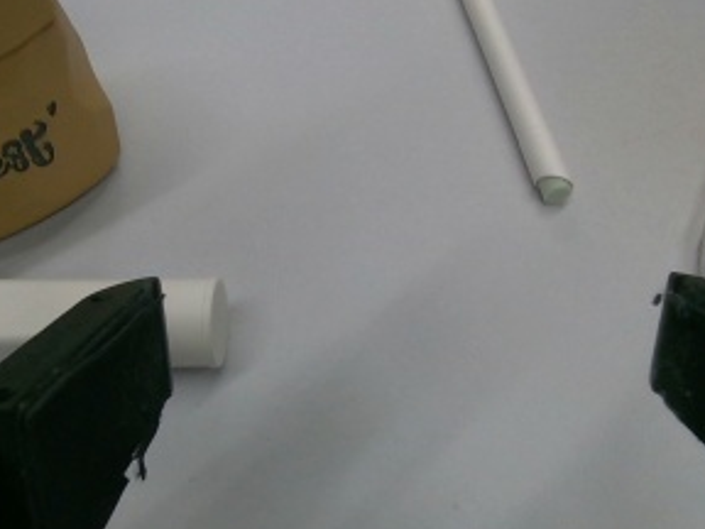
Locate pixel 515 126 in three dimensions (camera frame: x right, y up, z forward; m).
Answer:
(0.066, 0.056, 0.213)

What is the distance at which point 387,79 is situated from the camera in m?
0.225

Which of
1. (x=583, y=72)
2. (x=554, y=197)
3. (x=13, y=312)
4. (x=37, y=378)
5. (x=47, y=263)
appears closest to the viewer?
(x=37, y=378)

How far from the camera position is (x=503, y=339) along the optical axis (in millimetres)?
166

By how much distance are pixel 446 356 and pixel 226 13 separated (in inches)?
7.23

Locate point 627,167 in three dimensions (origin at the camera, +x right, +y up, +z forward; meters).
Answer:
(0.109, 0.038, 0.208)

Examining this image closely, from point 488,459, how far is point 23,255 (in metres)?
0.156

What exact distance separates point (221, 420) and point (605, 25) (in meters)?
0.252

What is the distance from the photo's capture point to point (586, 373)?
0.162 metres

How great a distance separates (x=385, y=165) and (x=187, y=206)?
7.3 centimetres

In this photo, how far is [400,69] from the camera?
0.750ft

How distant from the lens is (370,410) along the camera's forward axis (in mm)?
152

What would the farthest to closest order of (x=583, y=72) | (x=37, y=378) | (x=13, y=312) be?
1. (x=583, y=72)
2. (x=13, y=312)
3. (x=37, y=378)

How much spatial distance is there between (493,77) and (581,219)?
78 mm

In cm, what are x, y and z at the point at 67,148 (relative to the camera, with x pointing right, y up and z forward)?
(-8.5, 3.5, 15.9)

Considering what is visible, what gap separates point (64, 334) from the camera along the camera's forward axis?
0.237 feet

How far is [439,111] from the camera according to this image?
21.7 cm

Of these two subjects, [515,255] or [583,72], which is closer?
[515,255]

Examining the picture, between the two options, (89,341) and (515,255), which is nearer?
(89,341)

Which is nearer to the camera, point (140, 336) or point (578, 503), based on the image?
point (140, 336)

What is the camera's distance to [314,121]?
0.687 ft

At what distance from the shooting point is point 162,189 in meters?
0.187

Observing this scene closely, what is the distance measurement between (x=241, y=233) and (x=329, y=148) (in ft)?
0.164
